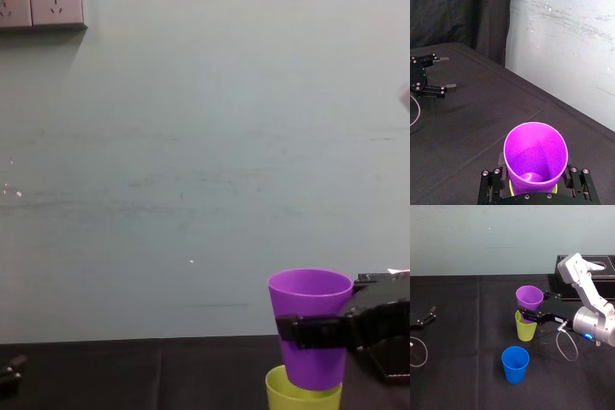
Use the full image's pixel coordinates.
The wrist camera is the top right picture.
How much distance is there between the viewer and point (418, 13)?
2.170 ft

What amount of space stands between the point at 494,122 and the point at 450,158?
127 mm

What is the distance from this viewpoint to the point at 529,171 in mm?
209

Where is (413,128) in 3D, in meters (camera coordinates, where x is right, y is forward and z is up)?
(-0.222, 0.389, -0.058)

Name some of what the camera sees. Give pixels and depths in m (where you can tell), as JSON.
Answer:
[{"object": "yellow-green cup", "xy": [511, 189]}, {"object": "purple cup", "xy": [535, 154], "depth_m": 0.190}]

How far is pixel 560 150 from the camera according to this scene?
164 mm

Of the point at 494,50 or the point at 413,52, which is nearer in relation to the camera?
the point at 413,52

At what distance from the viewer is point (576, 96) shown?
764 millimetres

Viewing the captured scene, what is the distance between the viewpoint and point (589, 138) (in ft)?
1.285

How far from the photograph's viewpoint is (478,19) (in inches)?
31.80

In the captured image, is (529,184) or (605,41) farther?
(605,41)

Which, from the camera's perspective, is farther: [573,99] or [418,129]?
[573,99]

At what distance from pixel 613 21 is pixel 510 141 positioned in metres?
0.591

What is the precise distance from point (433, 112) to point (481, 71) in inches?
9.33

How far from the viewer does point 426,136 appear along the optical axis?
0.372 meters

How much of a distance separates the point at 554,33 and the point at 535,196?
73.8 cm

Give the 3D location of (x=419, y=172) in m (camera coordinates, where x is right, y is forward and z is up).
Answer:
(-0.167, 0.308, -0.126)

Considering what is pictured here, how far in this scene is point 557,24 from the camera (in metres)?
0.706
